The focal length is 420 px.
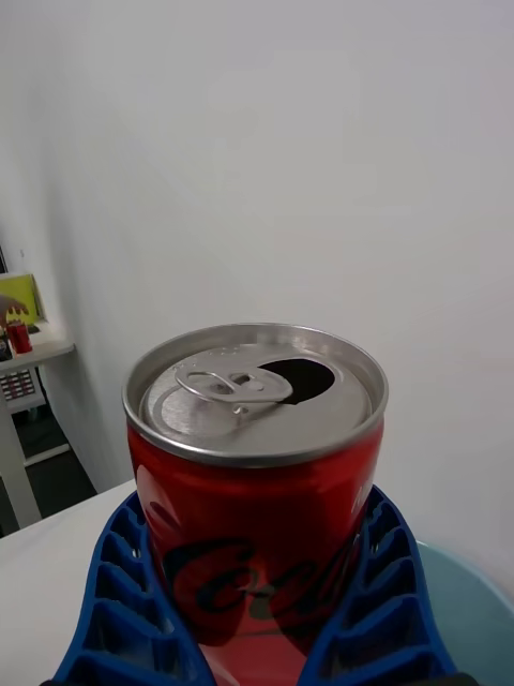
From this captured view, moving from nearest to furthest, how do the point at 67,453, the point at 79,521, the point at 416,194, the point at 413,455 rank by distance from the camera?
the point at 416,194
the point at 413,455
the point at 79,521
the point at 67,453

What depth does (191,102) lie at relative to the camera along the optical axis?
0.438 m

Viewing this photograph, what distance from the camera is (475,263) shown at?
0.780 ft

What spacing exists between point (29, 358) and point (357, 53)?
1.447 metres

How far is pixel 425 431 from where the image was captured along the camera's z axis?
0.300 meters

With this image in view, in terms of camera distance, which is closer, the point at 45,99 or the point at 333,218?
the point at 333,218

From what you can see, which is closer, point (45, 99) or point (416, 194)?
point (416, 194)

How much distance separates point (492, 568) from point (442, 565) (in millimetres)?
32

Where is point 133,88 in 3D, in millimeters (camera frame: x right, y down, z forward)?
(-156, -336, 543)

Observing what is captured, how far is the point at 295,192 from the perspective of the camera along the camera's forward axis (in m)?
0.345

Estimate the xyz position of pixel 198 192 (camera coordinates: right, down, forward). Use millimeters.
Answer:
(-61, -174, 476)

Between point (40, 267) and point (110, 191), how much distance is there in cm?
108.6

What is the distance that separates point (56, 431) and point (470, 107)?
124.35 inches

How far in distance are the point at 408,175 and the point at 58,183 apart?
995 mm

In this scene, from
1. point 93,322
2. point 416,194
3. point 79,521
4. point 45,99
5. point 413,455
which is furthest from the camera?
point 93,322

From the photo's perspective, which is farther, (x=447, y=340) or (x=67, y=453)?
(x=67, y=453)

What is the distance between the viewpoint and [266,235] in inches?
15.50

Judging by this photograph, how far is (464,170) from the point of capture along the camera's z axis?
0.229 m

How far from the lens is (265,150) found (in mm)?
362

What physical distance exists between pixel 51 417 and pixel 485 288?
338.8 cm

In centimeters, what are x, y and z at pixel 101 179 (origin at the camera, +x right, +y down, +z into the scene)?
(-27.0, -29.8, 74.7)

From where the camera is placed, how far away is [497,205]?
0.220m

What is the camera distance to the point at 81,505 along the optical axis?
0.770 metres
